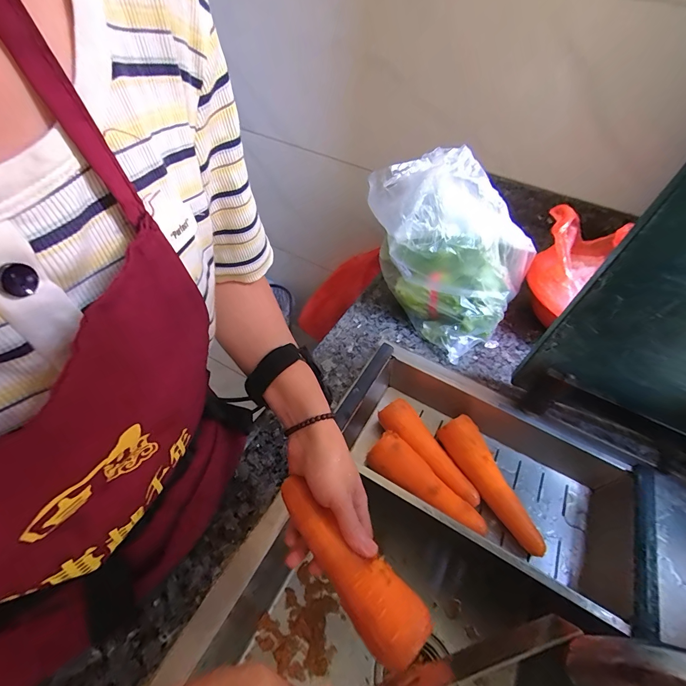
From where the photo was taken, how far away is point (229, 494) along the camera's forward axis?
1.282ft

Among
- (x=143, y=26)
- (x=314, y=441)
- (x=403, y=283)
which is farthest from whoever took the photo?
(x=403, y=283)

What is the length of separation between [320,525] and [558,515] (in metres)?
0.353

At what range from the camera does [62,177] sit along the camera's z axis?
138mm

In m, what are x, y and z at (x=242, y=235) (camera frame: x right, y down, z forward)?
(-0.090, -0.096, 0.310)

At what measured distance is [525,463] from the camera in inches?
19.84

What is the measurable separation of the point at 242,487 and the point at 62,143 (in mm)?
357

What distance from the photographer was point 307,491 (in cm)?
31.6

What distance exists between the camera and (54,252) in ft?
0.462

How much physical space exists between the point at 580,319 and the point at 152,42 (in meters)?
0.432

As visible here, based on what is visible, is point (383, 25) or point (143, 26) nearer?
point (143, 26)

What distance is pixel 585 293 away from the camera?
0.361 meters

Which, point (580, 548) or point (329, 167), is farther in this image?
point (329, 167)

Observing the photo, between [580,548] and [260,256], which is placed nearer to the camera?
[260,256]

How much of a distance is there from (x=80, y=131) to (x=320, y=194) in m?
1.086

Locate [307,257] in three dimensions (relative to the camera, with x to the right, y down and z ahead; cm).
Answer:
(-12.5, -29.9, 122.1)

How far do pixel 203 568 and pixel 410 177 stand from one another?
48.9 cm

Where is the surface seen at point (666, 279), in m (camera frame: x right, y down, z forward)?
(0.293, -0.058, 0.314)

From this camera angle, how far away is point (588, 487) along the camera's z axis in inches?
18.97

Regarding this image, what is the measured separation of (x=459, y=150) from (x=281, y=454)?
1.411ft

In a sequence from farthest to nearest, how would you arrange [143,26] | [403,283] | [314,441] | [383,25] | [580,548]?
[383,25] → [403,283] → [580,548] → [314,441] → [143,26]

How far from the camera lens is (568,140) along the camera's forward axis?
81.3cm

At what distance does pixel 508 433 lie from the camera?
0.507m
